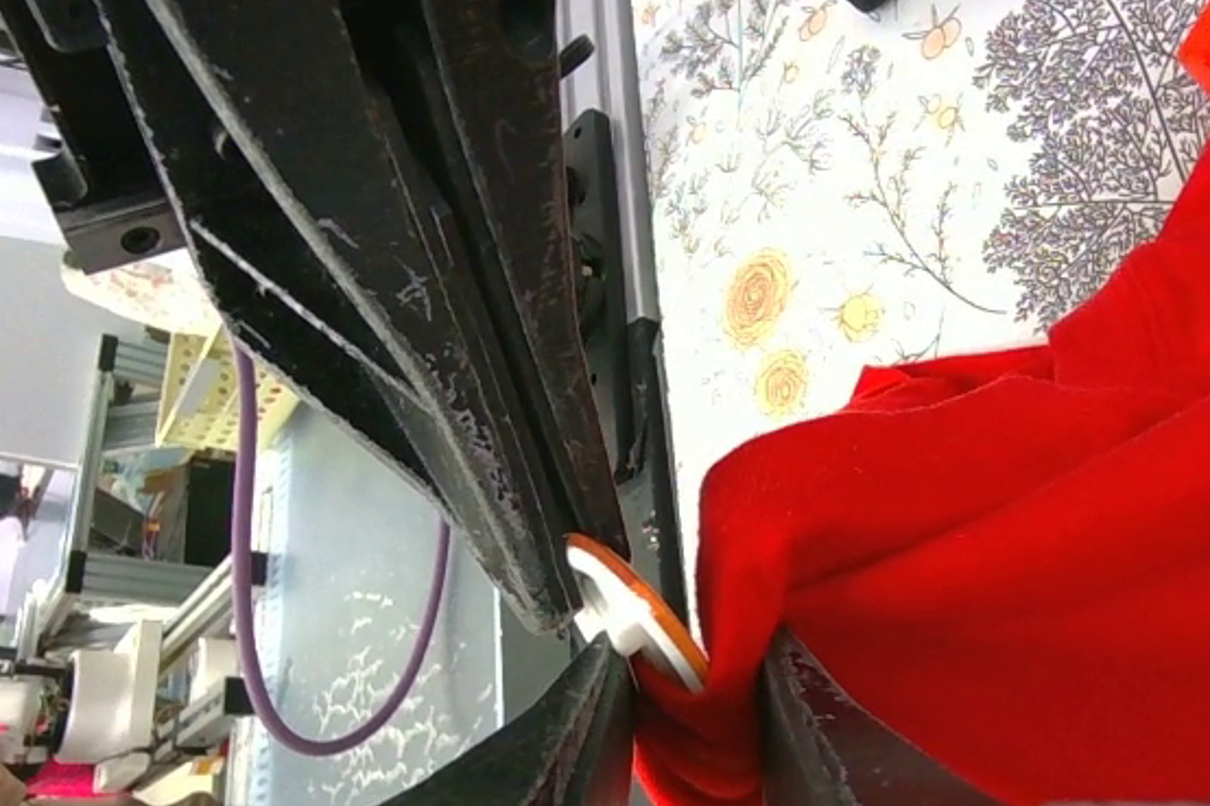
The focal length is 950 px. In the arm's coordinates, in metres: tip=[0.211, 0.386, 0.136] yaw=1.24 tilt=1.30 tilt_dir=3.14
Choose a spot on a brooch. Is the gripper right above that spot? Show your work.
Brooch: at (634, 617)
Going straight down, the gripper lands at: (1100, 691)
Error right in the picture ≈ 0.012 m (as if seen from straight overhead; perspective puts the point's pixel left of the landing spot)
Error up in the picture ≈ -0.001 m
Picture right, in the arm's axes = (cos(yaw), sin(yaw)) = (cos(1.24), sin(1.24)) = (0.325, 0.946)
Picture up, in the arm's axes = (-sin(yaw), cos(yaw)) = (-0.946, 0.325)
Move = error right · picture right + error up · picture up = 0.012 · (0.325, 0.946) + (-0.001) · (-0.946, 0.325) = (0.005, 0.011) m
New position = tip + move = (0.211, 0.386) + (0.005, 0.011) = (0.216, 0.397) m
Length of the move = √(0.005² + 0.011²) = 0.012 m
Lined up (within 0.02 m)? 0.012 < 0.02, so yes
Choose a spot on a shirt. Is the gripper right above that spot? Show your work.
Shirt: at (1163, 492)
Going straight down, the gripper lands at: (1100, 691)
Error right in the picture ≈ 0.057 m
Error up in the picture ≈ 0.019 m
Picture right, in the arm's axes = (cos(yaw), sin(yaw)) = (cos(1.24), sin(1.24)) = (0.325, 0.946)
Picture up, in the arm's axes = (-sin(yaw), cos(yaw)) = (-0.946, 0.325)
Move = error right · picture right + error up · picture up = 0.057 · (0.325, 0.946) + 0.019 · (-0.946, 0.325) = (0.001, 0.060) m
New position = tip + move = (0.211, 0.386) + (0.001, 0.060) = (0.212, 0.446) m
Length of the move = √(0.001² + 0.060²) = 0.060 m
Lined up (within 0.02 m)? 0.060 ≥ 0.02, so no
